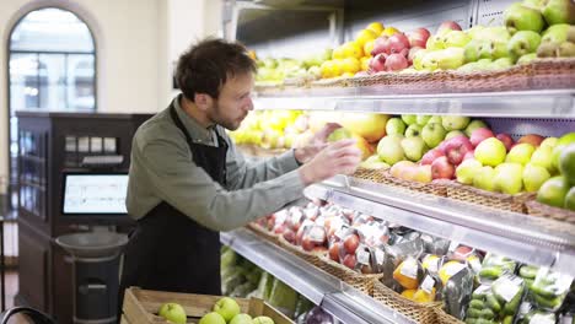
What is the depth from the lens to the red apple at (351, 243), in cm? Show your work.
Edge pixels: (351, 234), (351, 254)
Actual size parallel to the image plane ~ 7.5 cm
Size in the image = 254 - 234 = 20 px
Focal length ~ 690 px
Distance = focal length * actual size / size in the image = 690 * 7.5 / 20 = 258.8 cm
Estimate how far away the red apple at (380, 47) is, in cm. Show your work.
Edge pixels: (388, 36), (371, 55)
Actual size parallel to the image plane ~ 9.4 cm
Size in the image = sqrt((388 - 371)**2 + (55 - 36)**2) = 25 px
Distance = focal length * actual size / size in the image = 690 * 9.4 / 25 = 259.4 cm
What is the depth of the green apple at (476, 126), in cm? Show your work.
Edge pixels: (465, 132), (485, 122)
Actual size parallel to the image plane ~ 7.5 cm
Size in the image = sqrt((485 - 465)**2 + (132 - 122)**2) = 22 px
Distance = focal length * actual size / size in the image = 690 * 7.5 / 22 = 235.2 cm
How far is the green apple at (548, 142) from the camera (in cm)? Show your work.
Edge pixels: (540, 142), (557, 142)
Actual size parallel to the image plane ~ 4.5 cm
Size in the image = 557 - 540 = 17 px
Distance = focal length * actual size / size in the image = 690 * 4.5 / 17 = 182.6 cm
